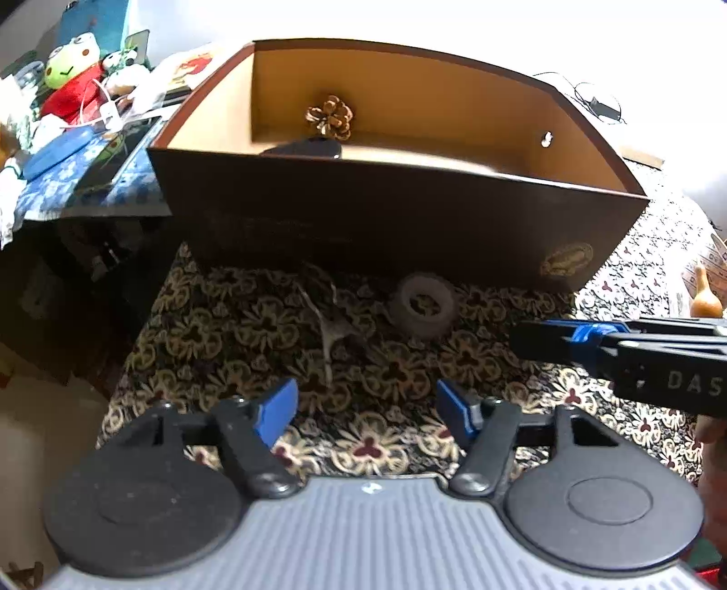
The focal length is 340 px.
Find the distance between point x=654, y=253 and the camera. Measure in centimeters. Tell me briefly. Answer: About 31.6cm.
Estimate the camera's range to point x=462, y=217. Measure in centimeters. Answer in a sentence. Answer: It's about 17.5cm away.
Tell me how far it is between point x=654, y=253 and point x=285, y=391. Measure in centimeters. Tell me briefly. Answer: Looks like 44.4cm.
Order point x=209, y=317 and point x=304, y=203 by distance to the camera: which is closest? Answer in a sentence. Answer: The nearer one is point x=304, y=203.
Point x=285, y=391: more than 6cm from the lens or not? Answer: yes
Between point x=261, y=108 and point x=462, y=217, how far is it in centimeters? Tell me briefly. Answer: roughly 26.5cm
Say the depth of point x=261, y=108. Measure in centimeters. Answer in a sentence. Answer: The camera is 30.3cm from point x=261, y=108.
